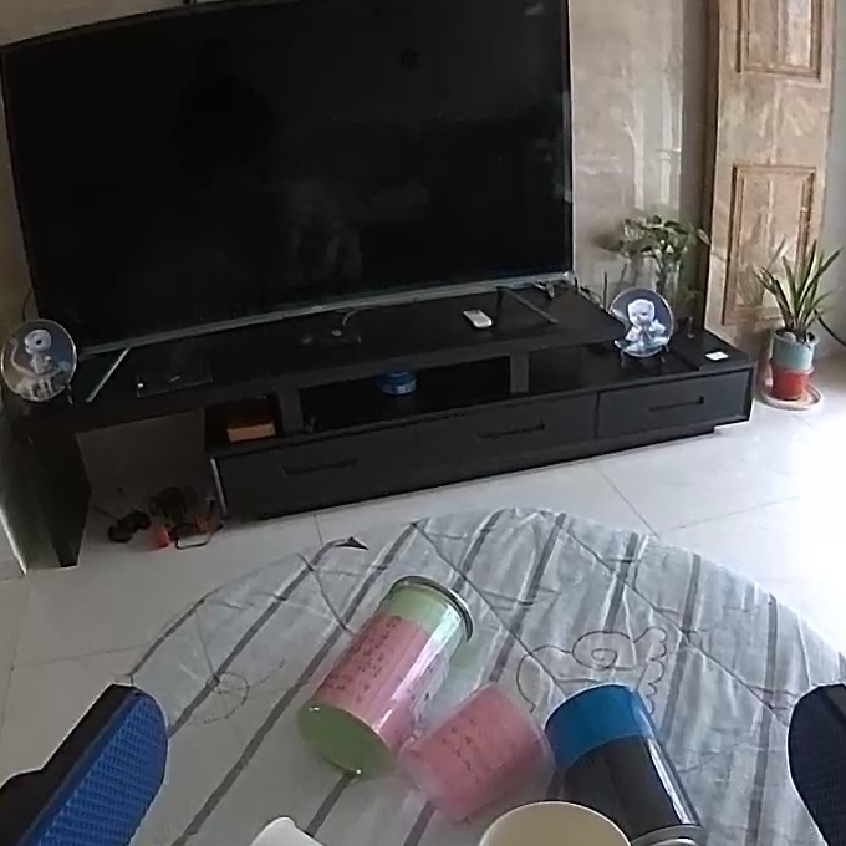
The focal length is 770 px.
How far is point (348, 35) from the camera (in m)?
1.594
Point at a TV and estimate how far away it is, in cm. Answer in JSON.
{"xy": [291, 164], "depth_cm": 171.7}
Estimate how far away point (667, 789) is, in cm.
37.8
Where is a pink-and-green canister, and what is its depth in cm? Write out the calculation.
Position in the image: (385, 681)
Edges: (349, 646), (426, 702)
Size in the image = sqrt((426 - 349)^2 + (702 - 646)^2) = 95 px
Real size ≈ 6.0 cm
Depth = focal length * real size / size in the image = 770 * 6.0 / 95 = 48.6 cm
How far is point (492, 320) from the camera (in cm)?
201.5
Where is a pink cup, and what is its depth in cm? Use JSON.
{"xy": [474, 749], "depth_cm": 41.6}
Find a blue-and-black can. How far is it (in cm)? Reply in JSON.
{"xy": [621, 780], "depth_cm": 38.5}
